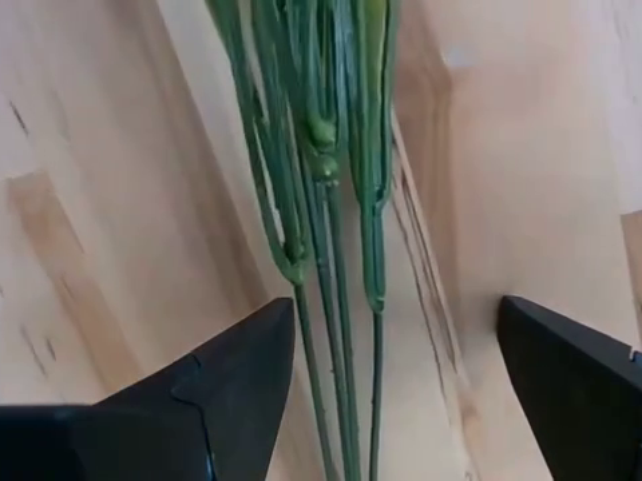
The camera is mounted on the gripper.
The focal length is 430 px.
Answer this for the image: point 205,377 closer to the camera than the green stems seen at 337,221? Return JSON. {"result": true}
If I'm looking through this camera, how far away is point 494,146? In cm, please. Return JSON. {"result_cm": 8.9}
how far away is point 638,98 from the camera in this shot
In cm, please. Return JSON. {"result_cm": 8.1}
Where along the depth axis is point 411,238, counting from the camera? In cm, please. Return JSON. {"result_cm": 9.7}
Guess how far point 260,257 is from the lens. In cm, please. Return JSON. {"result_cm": 10.5}
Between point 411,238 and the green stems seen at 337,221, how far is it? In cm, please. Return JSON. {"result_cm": 1.7}
